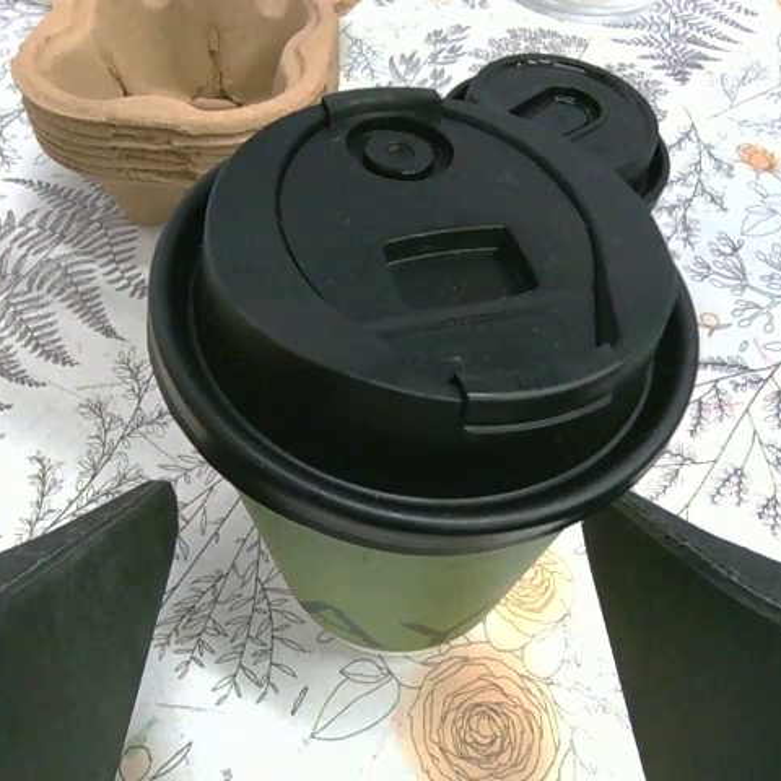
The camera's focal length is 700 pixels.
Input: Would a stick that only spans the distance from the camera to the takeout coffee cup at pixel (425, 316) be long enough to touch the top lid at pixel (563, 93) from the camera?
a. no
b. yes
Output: a.
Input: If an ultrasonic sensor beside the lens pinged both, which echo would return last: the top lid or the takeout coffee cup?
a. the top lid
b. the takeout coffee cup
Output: a.
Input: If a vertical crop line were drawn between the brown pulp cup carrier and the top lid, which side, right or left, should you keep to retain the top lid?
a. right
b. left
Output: a.
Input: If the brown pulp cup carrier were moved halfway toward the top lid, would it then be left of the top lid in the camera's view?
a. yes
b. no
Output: a.
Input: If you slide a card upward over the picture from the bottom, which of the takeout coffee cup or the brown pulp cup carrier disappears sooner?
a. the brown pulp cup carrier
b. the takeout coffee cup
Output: b.
